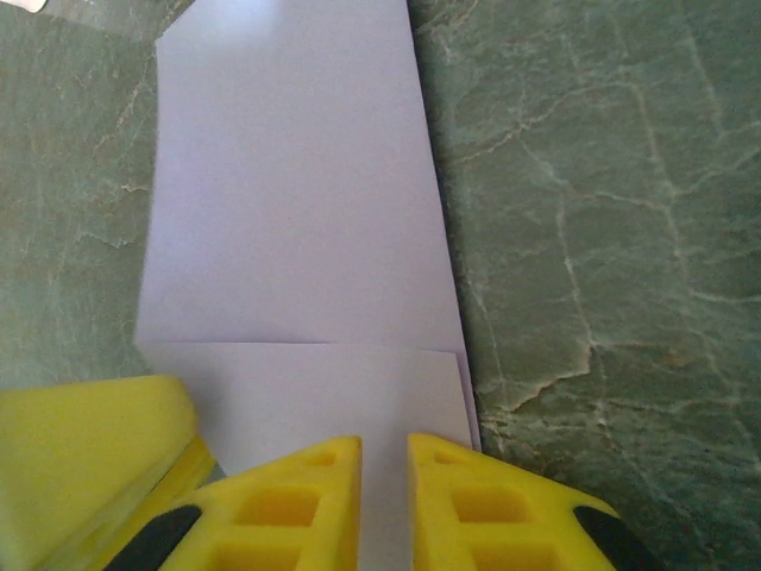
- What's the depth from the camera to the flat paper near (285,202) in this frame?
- 11.3 centimetres
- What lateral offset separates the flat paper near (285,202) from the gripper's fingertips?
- Left: 2.5 centimetres
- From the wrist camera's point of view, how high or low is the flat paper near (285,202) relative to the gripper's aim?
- Up: 4.0 centimetres
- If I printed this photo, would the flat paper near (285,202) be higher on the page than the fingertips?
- Yes
